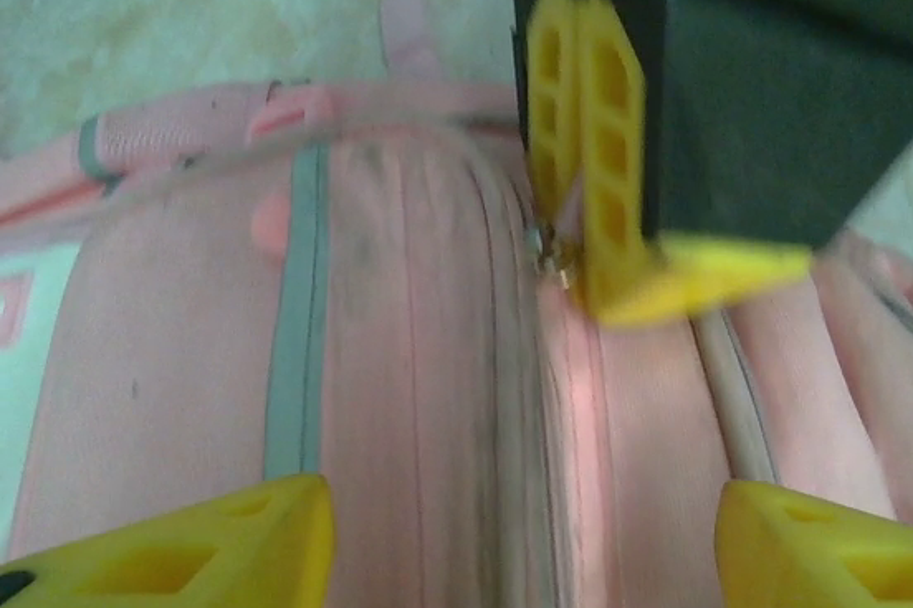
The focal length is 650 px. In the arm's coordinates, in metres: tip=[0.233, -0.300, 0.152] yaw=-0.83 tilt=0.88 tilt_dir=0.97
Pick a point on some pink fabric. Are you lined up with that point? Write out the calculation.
Pink fabric: at (412, 418)
Going straight down, the gripper lands at: (565, 520)
Error right in the picture ~ -0.028 m
Error up in the picture ~ 0.019 m
Picture right, in the arm's axes = (cos(yaw), sin(yaw)) = (cos(-0.83), sin(-0.83)) = (0.675, -0.738)
Picture up, in the arm's axes = (-sin(yaw), cos(yaw)) = (0.738, 0.675)
Move = error right * picture right + error up * picture up = -0.028 * (0.675, -0.738) + 0.019 * (0.738, 0.675) = (-0.005, 0.033) m
New position = tip + move = (0.233, -0.300) + (-0.005, 0.033) = (0.228, -0.267) m
Distance to move = sqrt((-0.005)**2 + 0.033**2) = 0.033 m
Lined up (within 0.02 m)? 0.033 >= 0.02, so no
